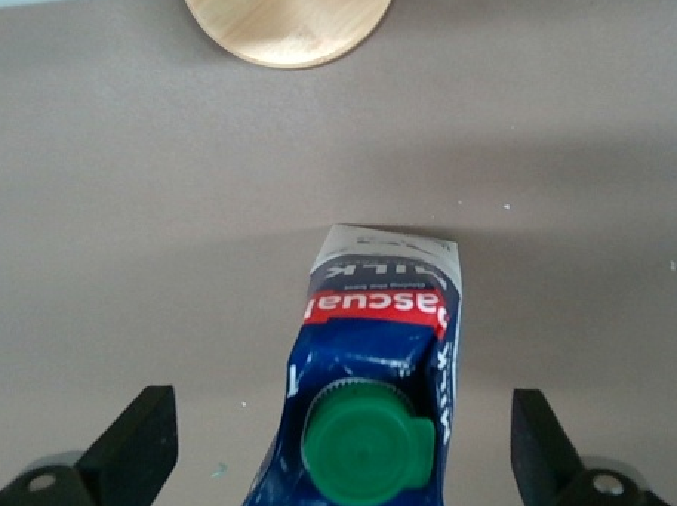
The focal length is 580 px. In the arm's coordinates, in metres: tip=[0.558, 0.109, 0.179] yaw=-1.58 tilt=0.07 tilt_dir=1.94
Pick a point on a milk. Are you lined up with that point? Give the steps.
Milk: pixel (366, 428)
Where the gripper would land: (343, 422)
Error right in the picture ≈ 0.008 m
Error up in the picture ≈ 0.006 m
Picture right, in the arm's axes = (cos(yaw), sin(yaw)) = (cos(-1.58), sin(-1.58)) = (-0.009, -1.000)
Picture up, in the arm's axes = (-sin(yaw), cos(yaw)) = (1.000, -0.009)
Move = error right · picture right + error up · picture up = 0.008 · (-0.009, -1.000) + 0.006 · (1.000, -0.009) = (0.006, -0.008) m
Goal = tip + move = (0.558, 0.109) + (0.006, -0.008) = (0.564, 0.101) m
Length of the move = √(0.006² + (-0.008)²) = 0.010 m
Lined up (within 0.02 m)? 0.010 < 0.02, so yes
